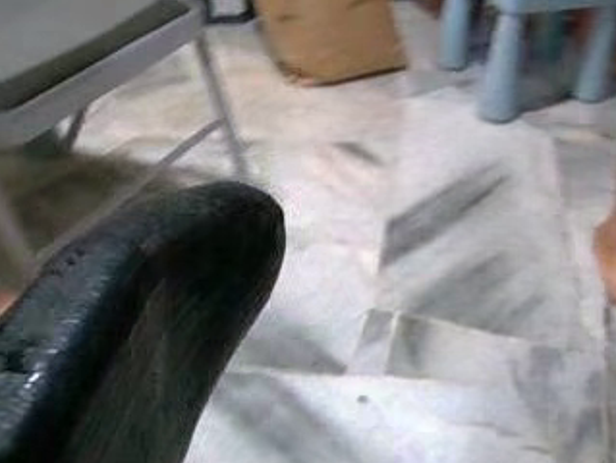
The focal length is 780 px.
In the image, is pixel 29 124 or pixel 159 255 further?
pixel 29 124

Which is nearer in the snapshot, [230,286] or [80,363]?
[80,363]

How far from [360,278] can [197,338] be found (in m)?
1.15

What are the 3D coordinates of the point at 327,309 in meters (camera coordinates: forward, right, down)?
(1.188, 0.032, 0.113)

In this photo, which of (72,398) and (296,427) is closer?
(72,398)

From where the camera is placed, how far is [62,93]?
95.1cm

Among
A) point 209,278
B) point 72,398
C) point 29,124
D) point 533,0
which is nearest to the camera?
point 72,398

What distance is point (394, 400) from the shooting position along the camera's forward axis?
105.2cm

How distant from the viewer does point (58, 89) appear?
949 millimetres

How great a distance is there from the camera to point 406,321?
1164 mm

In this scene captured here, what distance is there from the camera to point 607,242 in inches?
47.33

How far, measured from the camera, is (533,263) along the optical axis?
1.25 meters

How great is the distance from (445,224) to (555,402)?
39.1cm

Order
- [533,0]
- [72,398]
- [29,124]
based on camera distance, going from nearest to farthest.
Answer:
[72,398], [29,124], [533,0]

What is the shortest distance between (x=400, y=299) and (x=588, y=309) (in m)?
0.28

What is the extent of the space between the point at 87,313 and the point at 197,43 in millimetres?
1132

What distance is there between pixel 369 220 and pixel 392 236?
0.183 ft

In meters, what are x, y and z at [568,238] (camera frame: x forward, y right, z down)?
(1.299, 0.438, 0.012)

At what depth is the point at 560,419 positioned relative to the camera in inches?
40.01

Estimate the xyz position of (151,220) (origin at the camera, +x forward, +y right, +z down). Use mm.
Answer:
(84, -15, -1)

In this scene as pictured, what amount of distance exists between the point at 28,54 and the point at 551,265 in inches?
31.75

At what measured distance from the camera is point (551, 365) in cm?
108.6

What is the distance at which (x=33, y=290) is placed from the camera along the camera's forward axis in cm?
7.4
